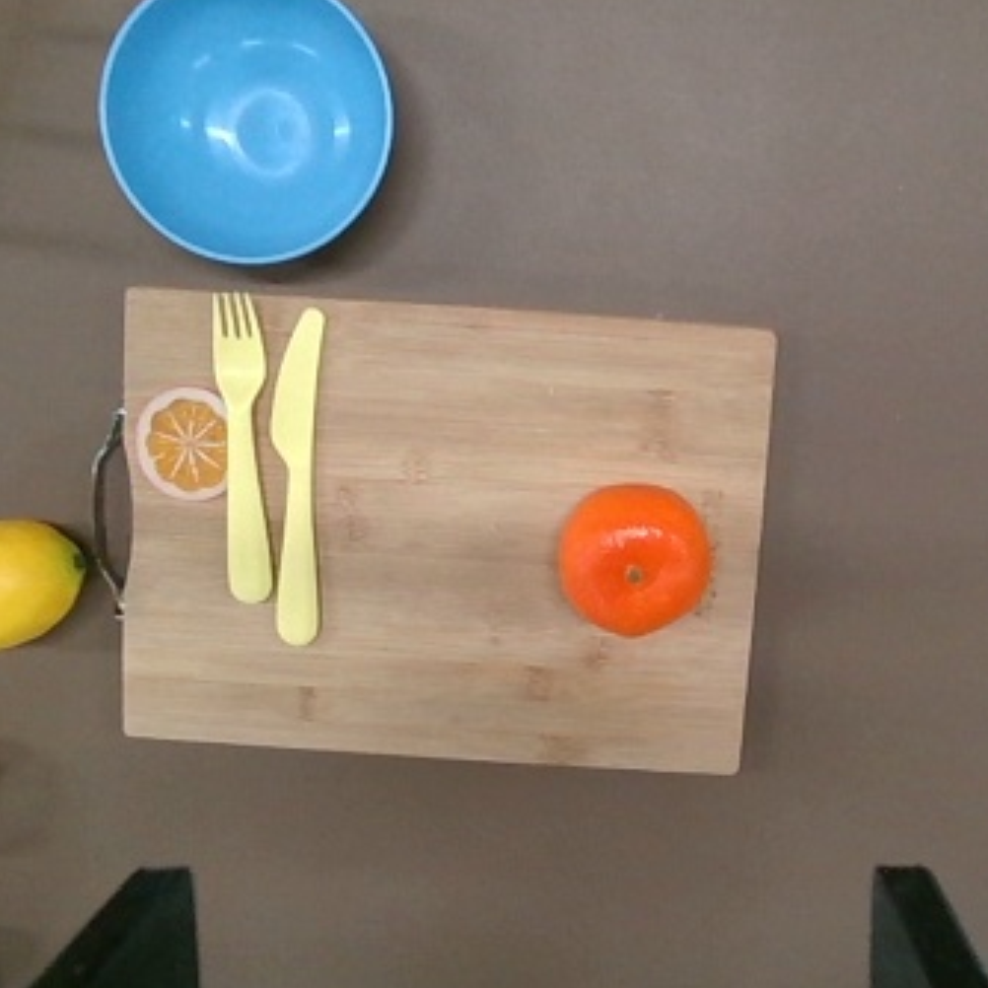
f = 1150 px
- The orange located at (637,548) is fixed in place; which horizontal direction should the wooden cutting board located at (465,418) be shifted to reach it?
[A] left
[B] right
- B
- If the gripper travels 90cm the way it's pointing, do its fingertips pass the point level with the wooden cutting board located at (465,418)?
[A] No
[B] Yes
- B
